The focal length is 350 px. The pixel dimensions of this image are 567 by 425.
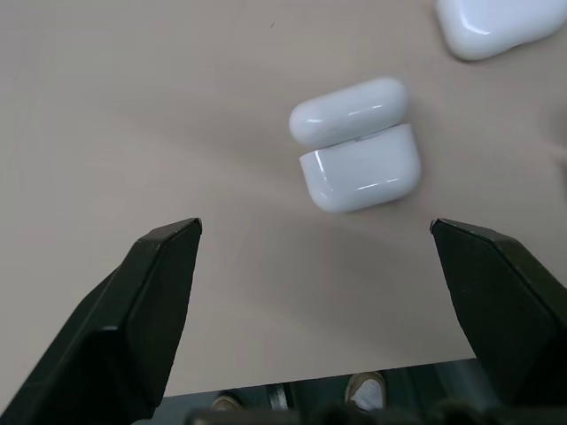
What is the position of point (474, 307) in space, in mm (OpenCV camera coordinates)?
(44, 22, 80)

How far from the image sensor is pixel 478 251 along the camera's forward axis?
0.079m

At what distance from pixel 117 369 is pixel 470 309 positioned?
77 millimetres

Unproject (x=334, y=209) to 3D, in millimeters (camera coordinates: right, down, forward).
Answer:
(21, -2, 147)

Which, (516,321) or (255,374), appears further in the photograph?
(255,374)

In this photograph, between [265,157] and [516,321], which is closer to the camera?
[516,321]

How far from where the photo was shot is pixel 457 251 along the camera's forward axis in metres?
0.088

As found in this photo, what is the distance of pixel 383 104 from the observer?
132 mm

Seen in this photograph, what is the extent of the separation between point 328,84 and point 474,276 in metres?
0.112

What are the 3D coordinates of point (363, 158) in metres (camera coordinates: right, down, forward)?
(0.033, -0.023, 0.143)

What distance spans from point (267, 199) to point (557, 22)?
0.443 feet

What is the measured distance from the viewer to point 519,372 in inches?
2.60

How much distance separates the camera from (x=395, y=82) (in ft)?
0.443

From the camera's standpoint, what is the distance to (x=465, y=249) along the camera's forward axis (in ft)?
0.277

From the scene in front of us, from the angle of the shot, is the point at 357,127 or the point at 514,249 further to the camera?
the point at 357,127

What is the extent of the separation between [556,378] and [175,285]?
0.249ft

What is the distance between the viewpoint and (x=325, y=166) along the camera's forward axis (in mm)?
146

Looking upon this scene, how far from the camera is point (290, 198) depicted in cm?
15.8

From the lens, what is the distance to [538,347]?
2.44 inches

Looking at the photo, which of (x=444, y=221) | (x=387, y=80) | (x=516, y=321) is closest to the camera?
(x=516, y=321)

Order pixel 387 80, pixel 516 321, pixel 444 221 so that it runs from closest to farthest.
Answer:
pixel 516 321, pixel 444 221, pixel 387 80

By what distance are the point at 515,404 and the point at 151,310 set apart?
72 mm

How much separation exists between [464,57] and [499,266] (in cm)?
11.0
